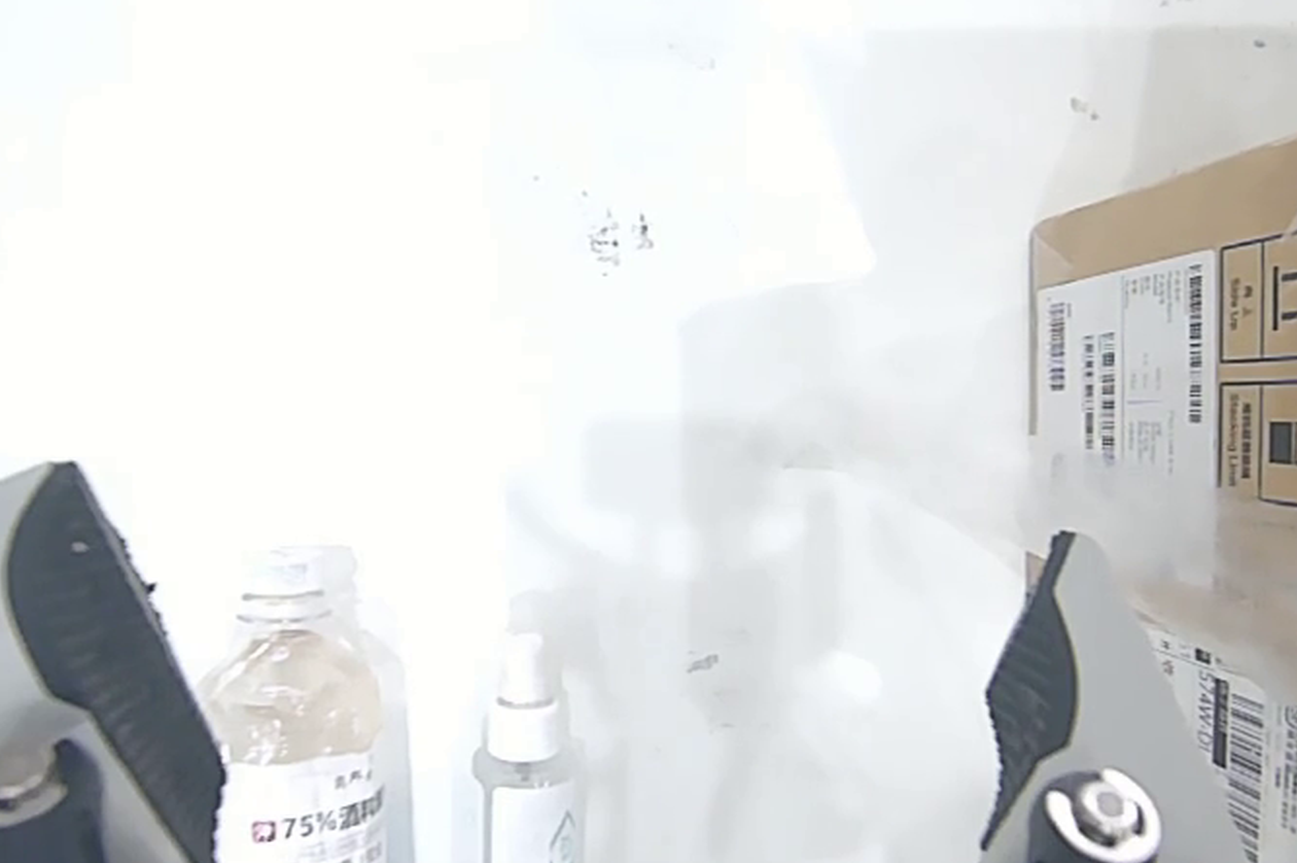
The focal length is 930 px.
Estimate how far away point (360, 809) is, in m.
0.314
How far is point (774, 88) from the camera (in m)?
0.346
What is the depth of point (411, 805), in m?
0.364
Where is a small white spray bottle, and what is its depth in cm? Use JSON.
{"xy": [524, 768], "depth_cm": 33.6}
